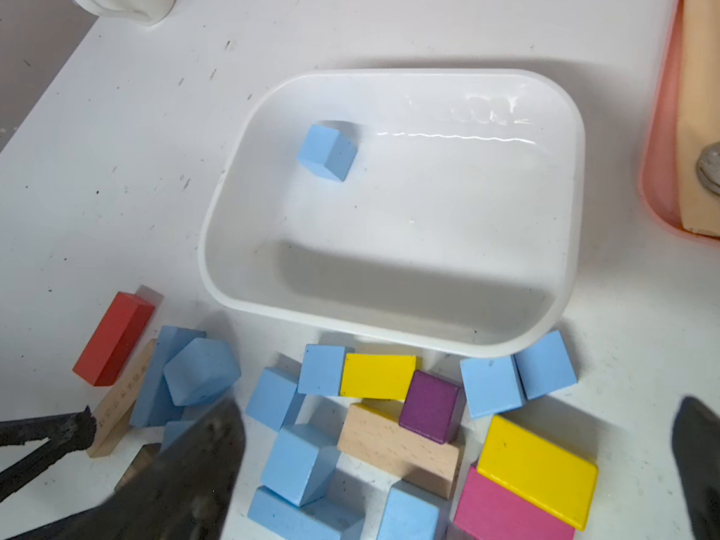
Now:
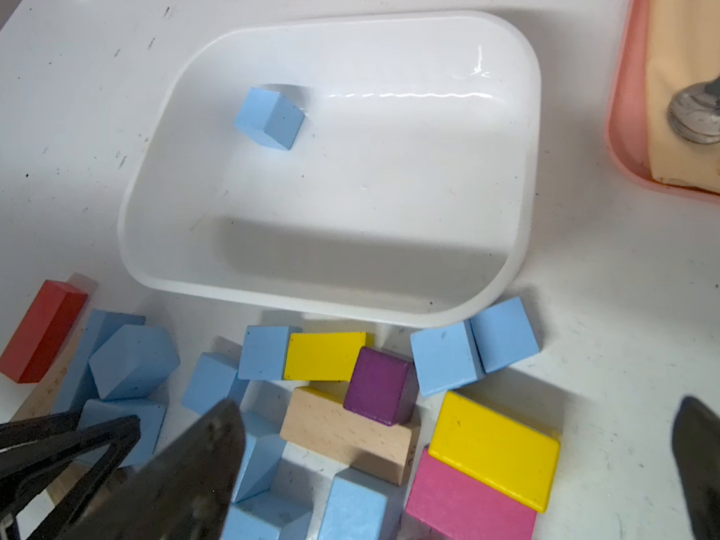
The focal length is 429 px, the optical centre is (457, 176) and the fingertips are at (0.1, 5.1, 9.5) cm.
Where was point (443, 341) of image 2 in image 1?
[490, 369]
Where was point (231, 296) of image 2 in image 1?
[291, 316]
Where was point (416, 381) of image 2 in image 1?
[464, 404]
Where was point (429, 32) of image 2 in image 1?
[480, 85]
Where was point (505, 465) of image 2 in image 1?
[546, 485]
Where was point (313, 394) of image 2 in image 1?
[367, 411]
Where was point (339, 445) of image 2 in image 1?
[392, 459]
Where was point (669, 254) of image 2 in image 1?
[697, 297]
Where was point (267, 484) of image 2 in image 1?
[323, 491]
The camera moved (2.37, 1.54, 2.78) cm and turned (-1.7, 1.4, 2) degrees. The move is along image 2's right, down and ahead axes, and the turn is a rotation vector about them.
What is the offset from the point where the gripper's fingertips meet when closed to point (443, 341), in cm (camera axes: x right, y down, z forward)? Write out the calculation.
Same point in image 1: (490, 369)
Lens distortion: small
Corrected for the turn = (490, 369) rotated by (1.7, -1.4, -2) degrees = (486, 353)
Shift in x = 486 - 443 = 43 px
Pixels from centre = 486 - 457 = 29 px
Depth = (focal length * move right - pixels from centre * move ahead) / shift = (429 * 2.37 - 29 * 2.78) / 43 = (1016.73 - 80.62) / 43 = 936.11 / 43 = 21.8 cm
Right of the camera ≈ -0.7 cm
Down from the camera ≈ 7.8 cm
Offset = (right, down, depth) - fingertips = (-0.7, 7.8, 21.8) - (0.1, 5.1, 9.5) = (-0.8, 2.7, 12.3) cm
Between the fingers? no
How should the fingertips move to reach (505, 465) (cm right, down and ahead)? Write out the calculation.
Same point in image 1: (546, 485)
Lens distortion: small
Corrected for the turn = (546, 485) rotated by (1.7, -1.4, -2) degrees = (544, 462)
Shift in x = 544 - 505 = 39 px
Pixels from centre = 544 - 457 = 87 px
Depth = (focal length * move right - pixels from centre * move ahead) / shift = (429 * 2.37 - 87 * 2.78) / 39 = (1016.73 - 241.86) / 39 = 774.87 / 39 = 19.9 cm
Right of the camera ≈ 2.2 cm
Down from the camera ≈ 12.5 cm
Offset = (right, down, depth) - fingertips = (2.2, 12.5, 19.9) - (0.1, 5.1, 9.5) = (2.1, 7.4, 10.4) cm
Between the fingers? no
